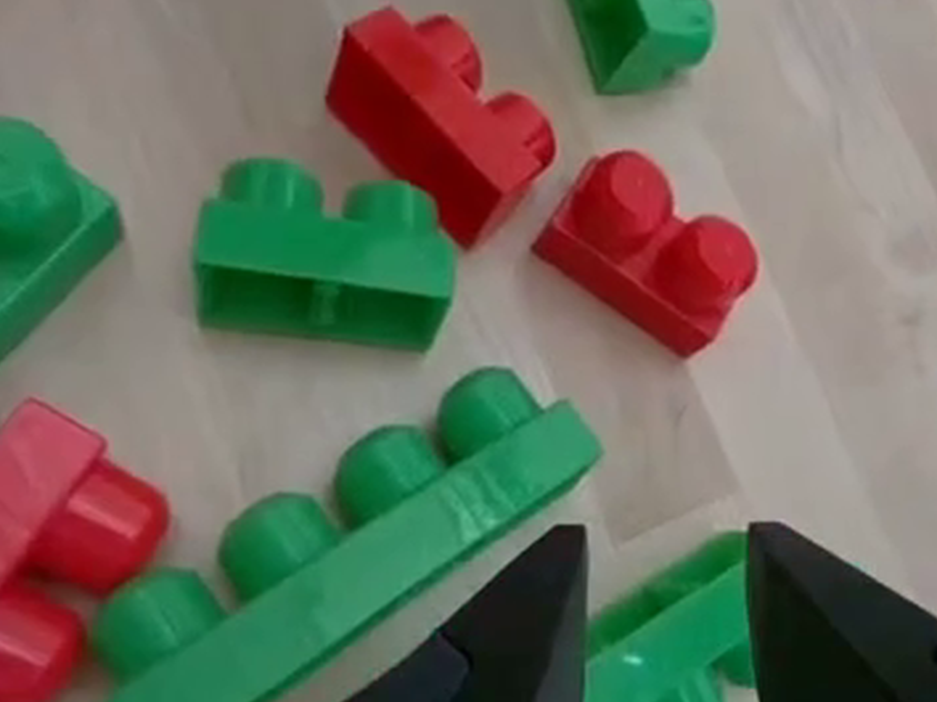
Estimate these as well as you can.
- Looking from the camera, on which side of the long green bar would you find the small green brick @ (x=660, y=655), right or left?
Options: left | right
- right
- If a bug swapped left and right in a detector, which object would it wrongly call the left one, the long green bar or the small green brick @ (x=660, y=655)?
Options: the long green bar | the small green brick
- the small green brick
